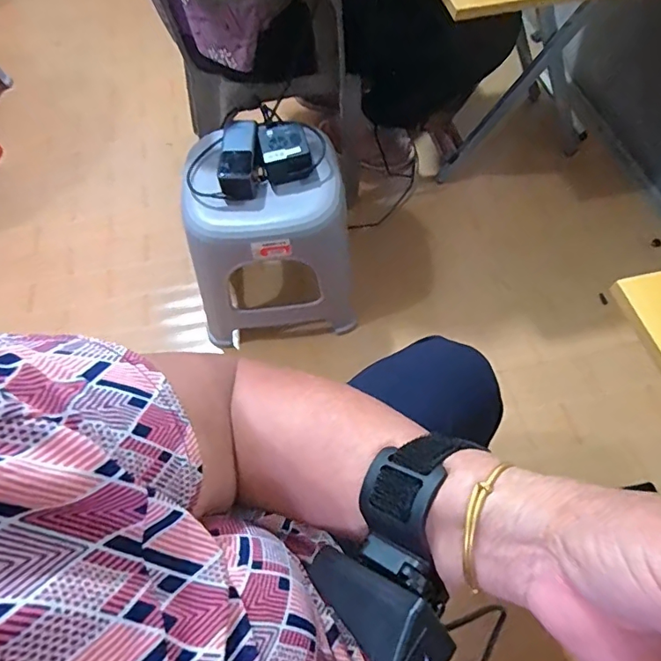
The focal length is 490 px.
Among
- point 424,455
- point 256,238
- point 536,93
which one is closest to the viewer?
point 424,455

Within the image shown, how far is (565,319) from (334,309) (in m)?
0.435

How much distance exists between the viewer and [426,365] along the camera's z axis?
474 millimetres

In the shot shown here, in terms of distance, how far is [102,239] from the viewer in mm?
1085

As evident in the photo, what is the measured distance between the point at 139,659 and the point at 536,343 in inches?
34.34

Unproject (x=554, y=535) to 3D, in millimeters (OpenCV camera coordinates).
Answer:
(79, 72, 174)

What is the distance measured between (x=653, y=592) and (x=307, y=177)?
27.50 inches

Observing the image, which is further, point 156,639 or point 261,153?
point 261,153

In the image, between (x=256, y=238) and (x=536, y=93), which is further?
(x=536, y=93)

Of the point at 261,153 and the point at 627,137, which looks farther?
the point at 627,137

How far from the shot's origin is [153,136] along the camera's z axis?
1284mm

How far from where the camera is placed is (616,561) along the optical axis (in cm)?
15.2

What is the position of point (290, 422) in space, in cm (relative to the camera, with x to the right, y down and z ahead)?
(-2.1, 4.7, 25.4)

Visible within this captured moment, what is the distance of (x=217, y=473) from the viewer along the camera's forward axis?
238mm

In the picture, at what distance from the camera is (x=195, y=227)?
752 mm

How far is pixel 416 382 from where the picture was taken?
18.67 inches

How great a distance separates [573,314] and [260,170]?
0.632 metres

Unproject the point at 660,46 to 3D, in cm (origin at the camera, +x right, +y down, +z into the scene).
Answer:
(65.1, -56.1, 96.8)

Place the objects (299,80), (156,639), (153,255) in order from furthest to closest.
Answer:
(153,255)
(299,80)
(156,639)

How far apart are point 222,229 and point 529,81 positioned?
64.9 cm

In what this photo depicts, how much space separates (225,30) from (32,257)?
66.5 cm

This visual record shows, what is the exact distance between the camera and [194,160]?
2.601 ft

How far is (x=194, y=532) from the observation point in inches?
7.40
